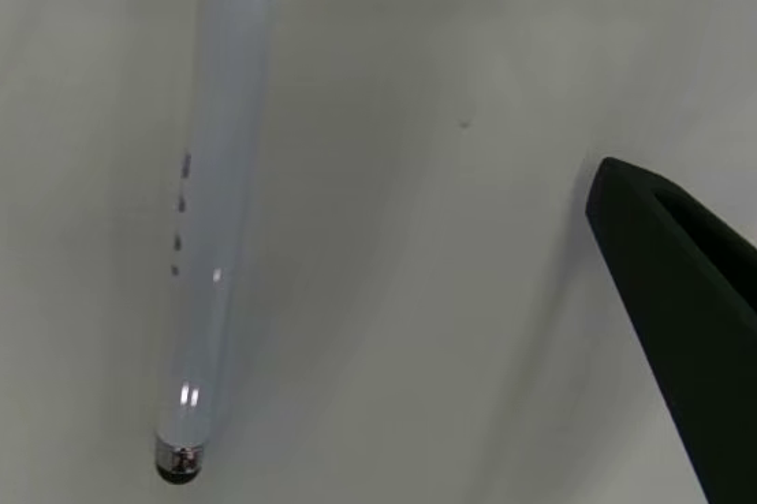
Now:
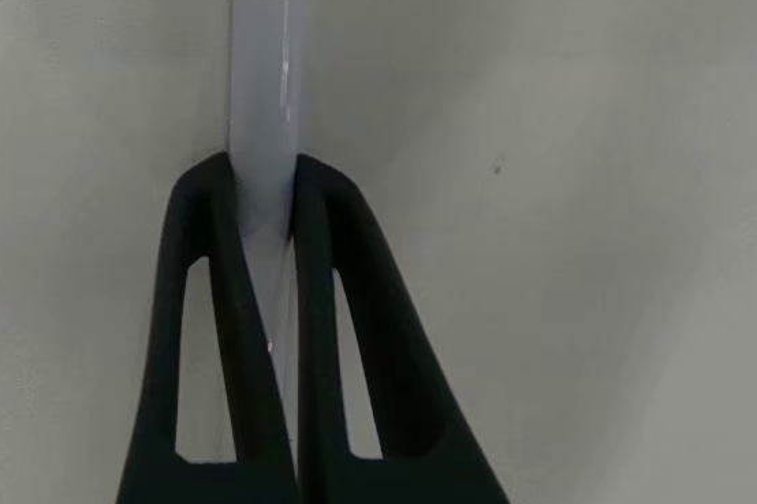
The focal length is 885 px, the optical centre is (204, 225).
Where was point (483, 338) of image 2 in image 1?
[442, 287]
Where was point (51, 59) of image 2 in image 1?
[41, 20]
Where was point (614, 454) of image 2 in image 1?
[569, 401]
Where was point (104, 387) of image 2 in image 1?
[91, 333]
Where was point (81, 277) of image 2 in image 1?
[69, 227]
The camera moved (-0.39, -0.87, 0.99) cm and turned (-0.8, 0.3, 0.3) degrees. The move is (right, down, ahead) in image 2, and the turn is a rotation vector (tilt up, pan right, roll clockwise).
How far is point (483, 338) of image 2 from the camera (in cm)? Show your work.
Match in image 1: (442, 287)
Lens distortion: small
Without the rotation = (442, 287) rotated by (0.8, -0.3, -0.3) degrees = (437, 273)
Disparity in y = 273 - 338 = -65 px
Pixels from centre = 273 - 225 = 48 px
Depth = (focal length * move down - pixels from centre * move ahead) / disparity = (885 * (-0.87) - 48 * 0.99) / (-65) = (-769.95 - 47.52) / (-65) = -817.47 / (-65) = 12.6 cm
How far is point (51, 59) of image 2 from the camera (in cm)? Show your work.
Match in image 1: (41, 20)
Lens distortion: small
Without the rotation = (41, 20) rotated by (0.8, -0.3, -0.3) degrees = (35, 8)
Disparity in y = 8 - 59 = -51 px
Pixels from centre = 8 - 225 = -217 px
Depth = (focal length * move down - pixels from centre * move ahead) / disparity = (885 * (-0.87) - (-217) * 0.99) / (-51) = (-769.95 - (-214.83)) / (-51) = -555.12 / (-51) = 10.9 cm
